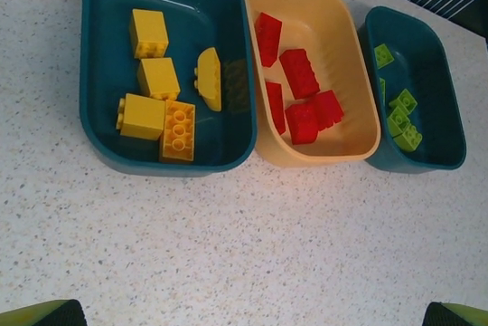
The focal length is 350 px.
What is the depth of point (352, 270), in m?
0.45
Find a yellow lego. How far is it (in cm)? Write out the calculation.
Pixel: (149, 36)
Edges: (129, 33), (166, 33)
Span in pixels = 166 − 129 = 37 px
Actual span ≈ 4.0 cm
Depth = focal length × actual span / span in pixels = 350 × 4.0 / 37 = 37.8 cm
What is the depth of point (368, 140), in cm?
44.6
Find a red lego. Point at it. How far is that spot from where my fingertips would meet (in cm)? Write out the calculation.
Where the fingertips would meet: at (253, 320), depth ≈ 9.3 cm
Red lego: at (304, 84), depth ≈ 46.2 cm
Forward = object depth − fingertip depth = 46.2 − 9.3 = 36.9 cm
Right of the fingertips ≈ 7.2 cm
Down from the fingertips ≈ -17.3 cm
Distance = √(forward² + right² + down²) = √(36.9² + 7.2² + (-17.3)²) = 41.4 cm
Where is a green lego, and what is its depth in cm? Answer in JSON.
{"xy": [384, 57], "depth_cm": 56.5}
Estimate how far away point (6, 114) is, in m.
0.32
